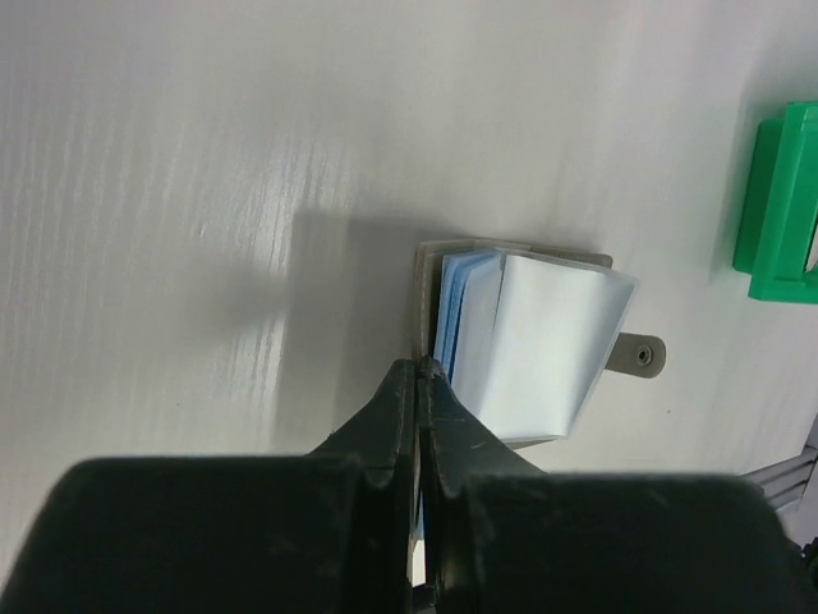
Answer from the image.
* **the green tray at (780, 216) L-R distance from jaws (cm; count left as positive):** -22.2
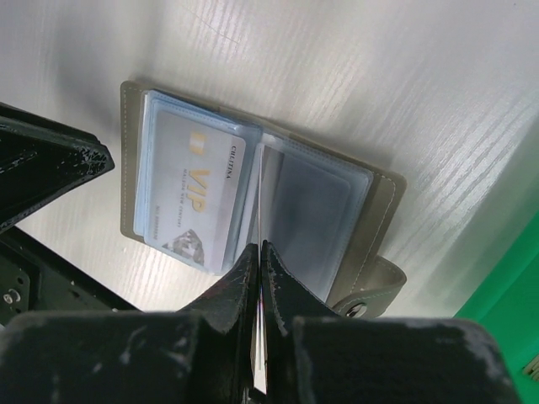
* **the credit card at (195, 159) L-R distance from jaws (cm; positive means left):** +3.5
